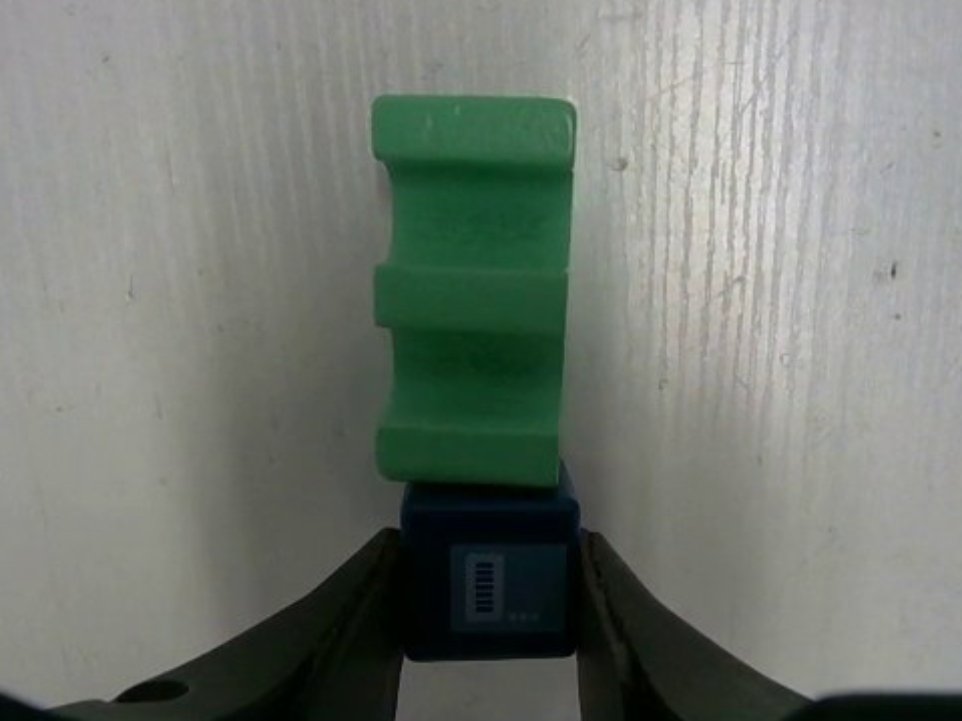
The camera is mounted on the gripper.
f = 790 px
real length of the green notched block?
A. 1.5 centimeters
B. 3.0 centimeters
C. 5.8 centimeters
D. 0.8 centimeters
C. 5.8 centimeters
the dark blue cube how wide
A. 2.9 centimeters
B. 4.9 centimeters
A. 2.9 centimeters
Looking at the green notched block, how wide is it?
A. 7.2 centimeters
B. 4.6 centimeters
C. 11.3 centimeters
D. 2.9 centimeters
D. 2.9 centimeters
